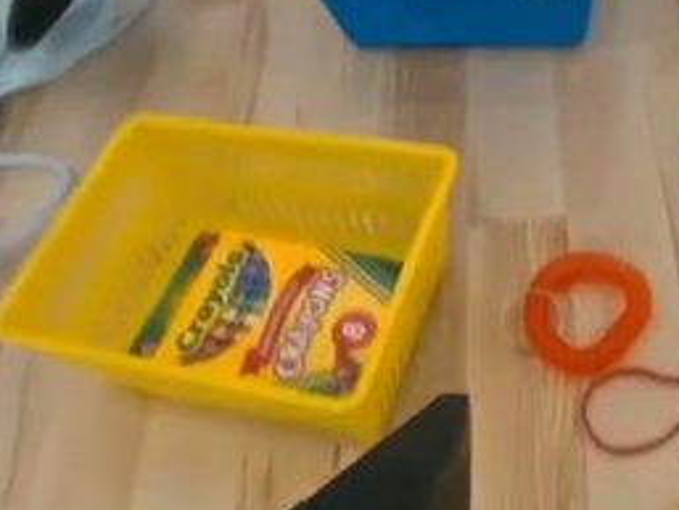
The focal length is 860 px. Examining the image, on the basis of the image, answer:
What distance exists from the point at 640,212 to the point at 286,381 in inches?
6.43

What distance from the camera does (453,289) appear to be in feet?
1.177

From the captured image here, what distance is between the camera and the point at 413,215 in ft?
1.152

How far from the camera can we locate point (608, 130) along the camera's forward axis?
384mm

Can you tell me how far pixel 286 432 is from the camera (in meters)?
0.342

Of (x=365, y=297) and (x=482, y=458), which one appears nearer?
(x=482, y=458)

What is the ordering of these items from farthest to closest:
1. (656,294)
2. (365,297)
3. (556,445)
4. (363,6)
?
(363,6) > (365,297) > (656,294) > (556,445)

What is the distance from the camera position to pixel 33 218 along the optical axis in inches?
18.05

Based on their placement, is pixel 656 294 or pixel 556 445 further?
pixel 656 294

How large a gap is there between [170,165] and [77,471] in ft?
0.436

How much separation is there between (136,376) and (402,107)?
0.615 feet

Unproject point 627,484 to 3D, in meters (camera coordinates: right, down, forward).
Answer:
(0.101, 0.081, 0.286)

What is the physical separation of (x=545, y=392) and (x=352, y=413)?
0.080 meters

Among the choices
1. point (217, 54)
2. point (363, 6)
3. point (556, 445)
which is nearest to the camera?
point (556, 445)

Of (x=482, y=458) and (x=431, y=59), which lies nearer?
(x=482, y=458)

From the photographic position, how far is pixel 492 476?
0.998 ft

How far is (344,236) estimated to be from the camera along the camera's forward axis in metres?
0.377

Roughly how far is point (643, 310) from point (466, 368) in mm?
73

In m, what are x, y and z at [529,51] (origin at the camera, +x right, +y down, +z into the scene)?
(0.098, -0.104, 0.431)

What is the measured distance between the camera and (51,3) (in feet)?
1.717

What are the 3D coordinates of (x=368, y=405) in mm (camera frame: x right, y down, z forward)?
(11, 51, 293)

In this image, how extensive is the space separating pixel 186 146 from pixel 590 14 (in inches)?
7.77

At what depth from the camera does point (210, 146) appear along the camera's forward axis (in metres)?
0.378
